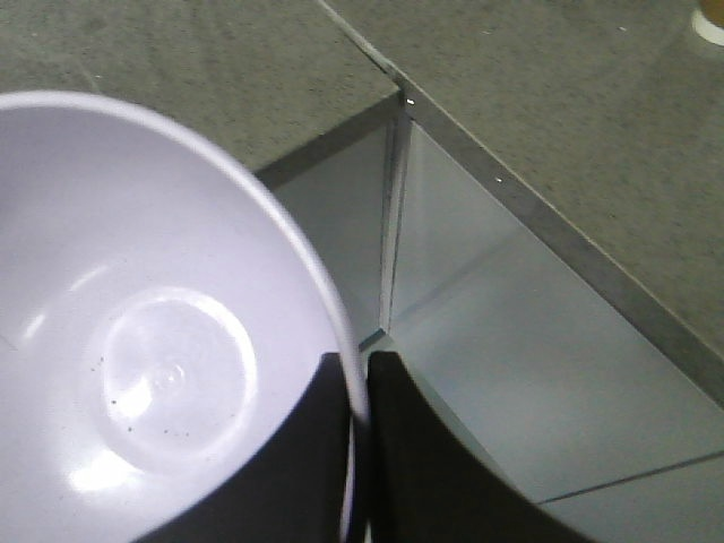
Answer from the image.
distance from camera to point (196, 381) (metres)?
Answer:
0.161 m.
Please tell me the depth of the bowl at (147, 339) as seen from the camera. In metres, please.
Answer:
0.164 m.
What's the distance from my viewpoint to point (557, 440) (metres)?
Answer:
0.718 m.
